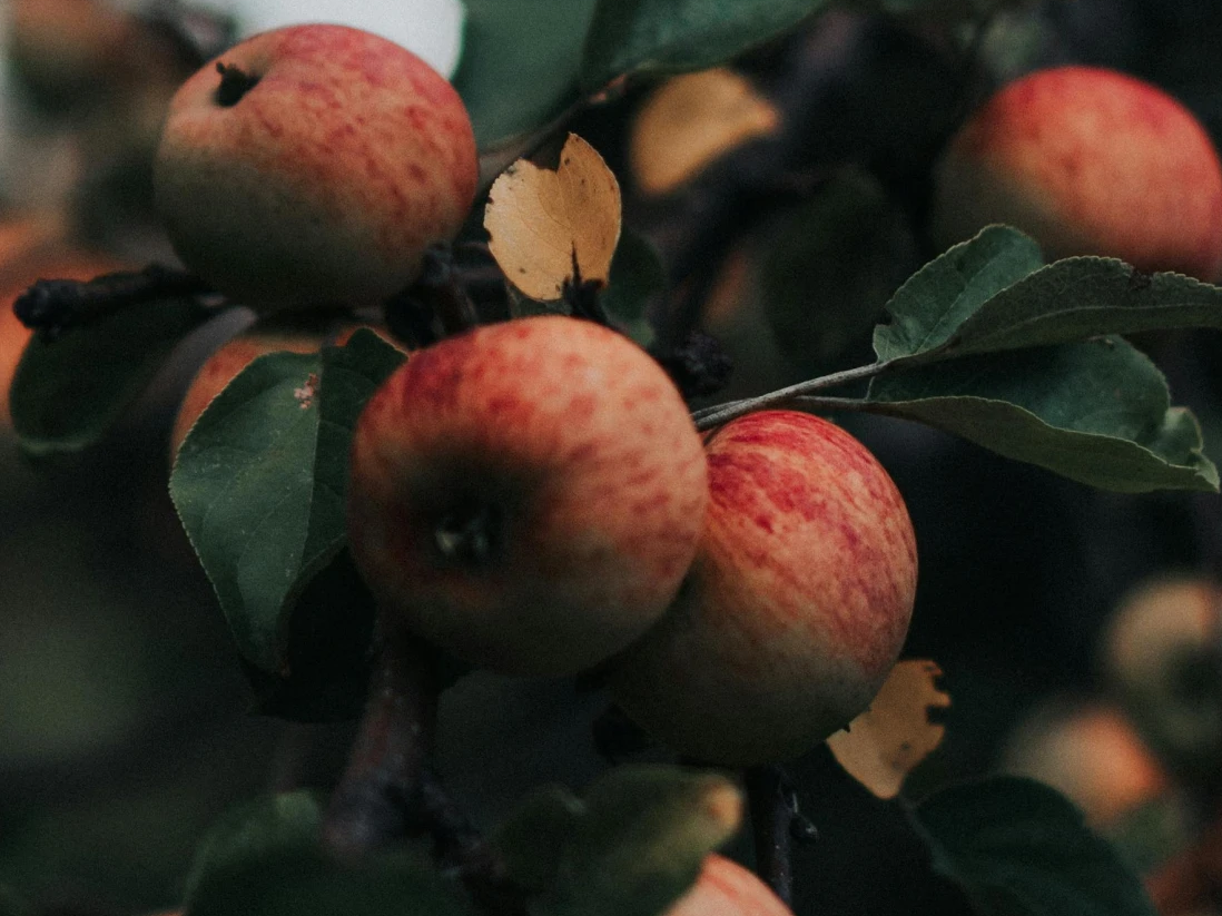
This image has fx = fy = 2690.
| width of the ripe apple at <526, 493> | 2.3 in. |
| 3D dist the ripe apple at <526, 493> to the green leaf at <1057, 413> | 4.1 in. |
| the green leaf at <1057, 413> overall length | 2.7 in. |
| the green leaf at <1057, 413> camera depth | 19.1 in. |
